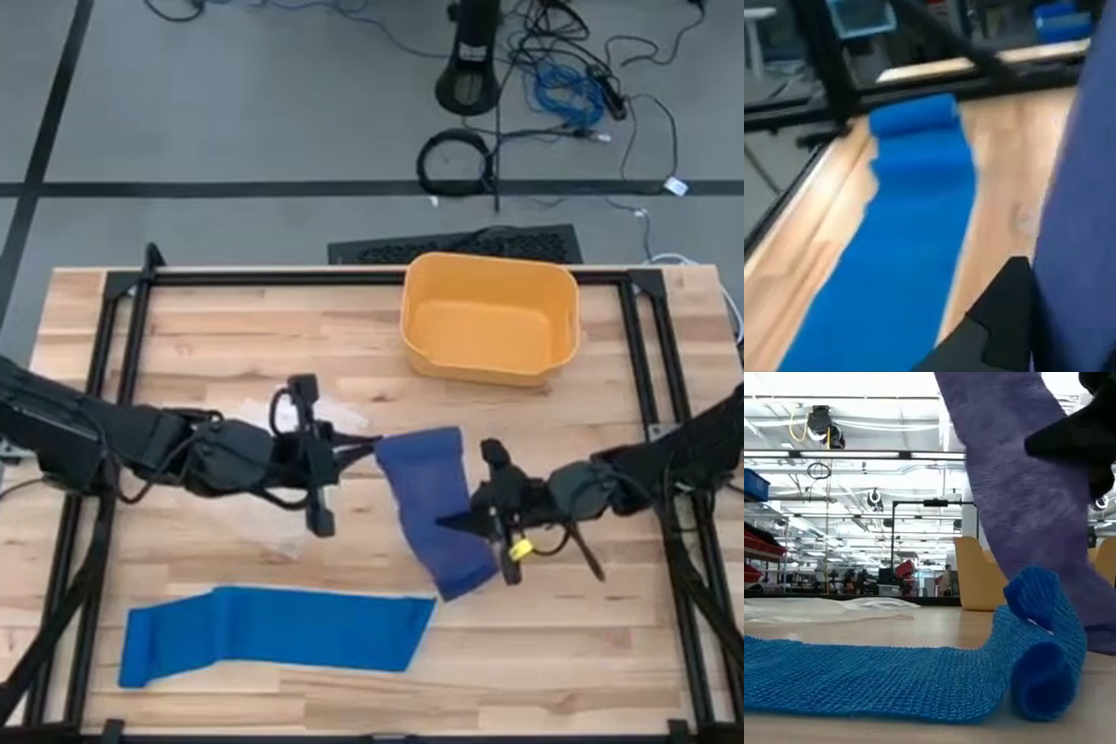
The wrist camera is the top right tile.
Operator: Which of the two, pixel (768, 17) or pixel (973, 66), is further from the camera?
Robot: pixel (768, 17)
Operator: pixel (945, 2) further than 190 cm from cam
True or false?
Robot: true
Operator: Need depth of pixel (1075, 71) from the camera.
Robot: 56.0 cm
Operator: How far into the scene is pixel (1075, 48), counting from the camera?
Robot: 61.2 cm
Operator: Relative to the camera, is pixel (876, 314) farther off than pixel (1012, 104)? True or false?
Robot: false
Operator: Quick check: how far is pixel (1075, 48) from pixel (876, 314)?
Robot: 46.7 cm
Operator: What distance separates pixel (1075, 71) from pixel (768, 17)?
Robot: 244.6 cm
